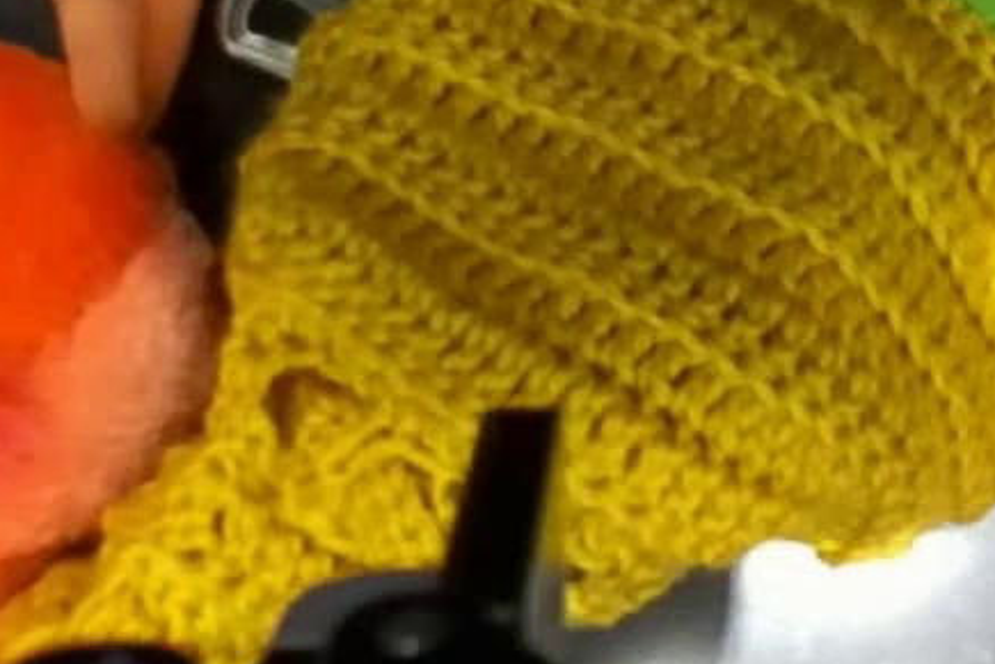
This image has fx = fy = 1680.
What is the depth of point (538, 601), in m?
0.131
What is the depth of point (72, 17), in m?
0.313
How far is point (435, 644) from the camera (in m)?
0.114
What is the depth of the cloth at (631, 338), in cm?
29.8
